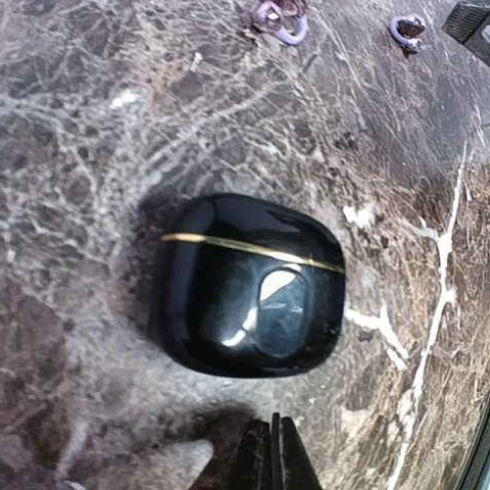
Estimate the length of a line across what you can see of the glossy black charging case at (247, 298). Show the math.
Actual size ≈ 4.1 cm
Edges: (240, 377), (257, 199)
Size in pixels = √((257 − 240)² + (377 − 199)²) = 179 px
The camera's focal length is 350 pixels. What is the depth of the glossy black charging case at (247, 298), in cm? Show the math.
Distance from the camera = focal length × actual size ÷ size in pixels = 350 × 4.1 ÷ 179 = 8.0 cm
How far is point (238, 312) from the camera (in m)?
0.072
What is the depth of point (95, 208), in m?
0.080
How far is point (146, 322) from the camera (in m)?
0.084
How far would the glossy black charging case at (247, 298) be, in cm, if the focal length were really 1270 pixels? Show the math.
Distance from the camera = focal length × actual size ÷ size in pixels = 1270 × 4.1 ÷ 179 = 29.1 cm
